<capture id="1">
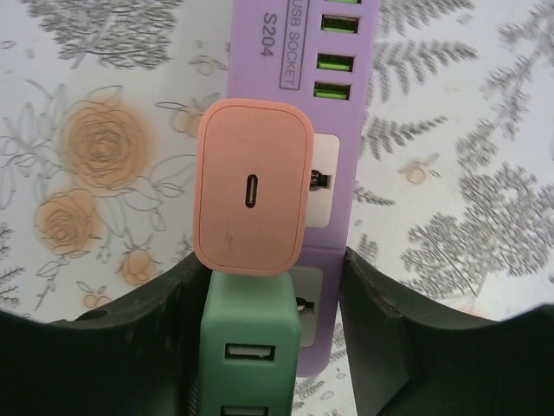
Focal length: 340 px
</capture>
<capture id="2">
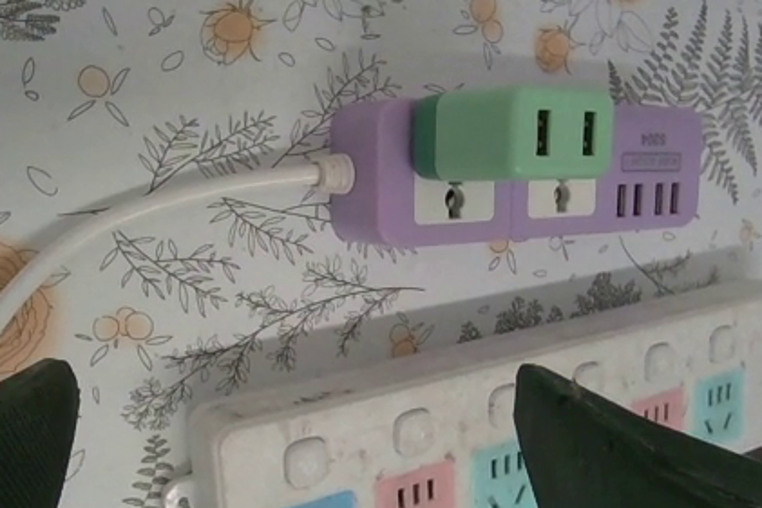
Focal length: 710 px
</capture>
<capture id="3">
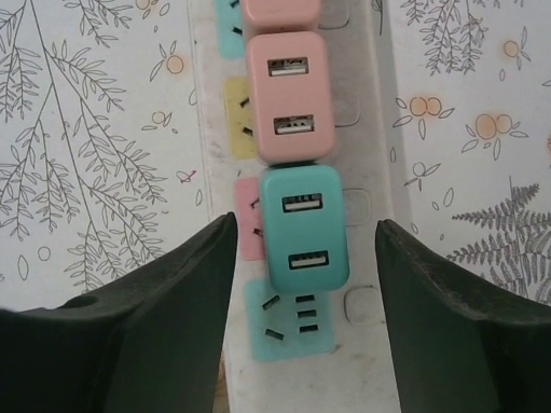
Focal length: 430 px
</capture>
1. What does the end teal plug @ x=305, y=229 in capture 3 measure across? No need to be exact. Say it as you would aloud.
One inch
